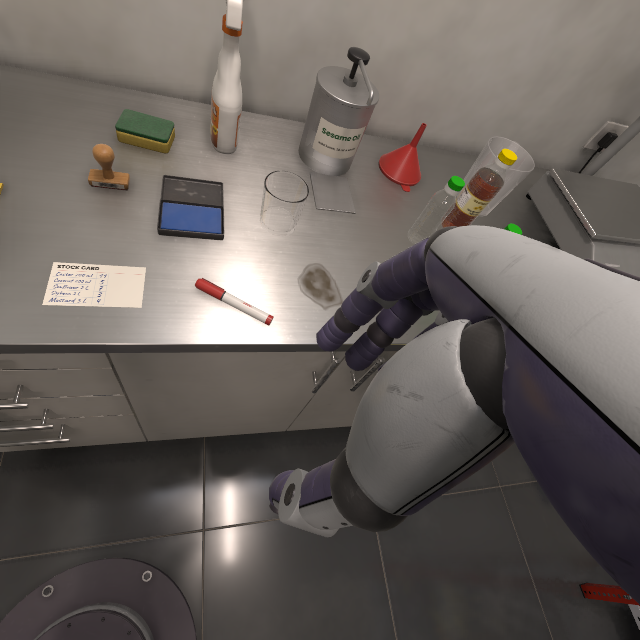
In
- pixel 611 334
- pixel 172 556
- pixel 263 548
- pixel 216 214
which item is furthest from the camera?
pixel 263 548

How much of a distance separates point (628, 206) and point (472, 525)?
4.026 feet

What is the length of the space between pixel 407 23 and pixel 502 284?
933 millimetres

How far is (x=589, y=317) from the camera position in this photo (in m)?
0.061

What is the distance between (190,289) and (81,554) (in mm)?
1017

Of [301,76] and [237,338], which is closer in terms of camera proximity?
[237,338]

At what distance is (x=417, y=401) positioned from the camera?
81 mm

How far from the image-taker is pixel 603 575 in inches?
59.30

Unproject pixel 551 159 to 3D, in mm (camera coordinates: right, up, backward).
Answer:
(716, 496, -1146)

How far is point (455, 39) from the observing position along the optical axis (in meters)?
0.812

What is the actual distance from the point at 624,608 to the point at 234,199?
207.5 centimetres

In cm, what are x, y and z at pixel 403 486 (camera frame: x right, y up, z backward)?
(2.0, -4.0, -8.9)

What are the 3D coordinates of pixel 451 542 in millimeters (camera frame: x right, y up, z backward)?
(498, -843, -1404)

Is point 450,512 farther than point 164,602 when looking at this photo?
Yes

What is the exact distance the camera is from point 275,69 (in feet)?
2.674

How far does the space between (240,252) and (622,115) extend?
45.49 inches

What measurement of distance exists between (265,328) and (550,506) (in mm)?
1666

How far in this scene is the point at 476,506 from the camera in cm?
150.3

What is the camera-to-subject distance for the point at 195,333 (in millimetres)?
564

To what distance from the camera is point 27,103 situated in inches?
27.67

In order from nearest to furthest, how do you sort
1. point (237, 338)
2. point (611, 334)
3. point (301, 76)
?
point (611, 334) → point (237, 338) → point (301, 76)

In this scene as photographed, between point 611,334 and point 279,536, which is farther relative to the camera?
point 279,536

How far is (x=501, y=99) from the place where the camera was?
0.950 meters
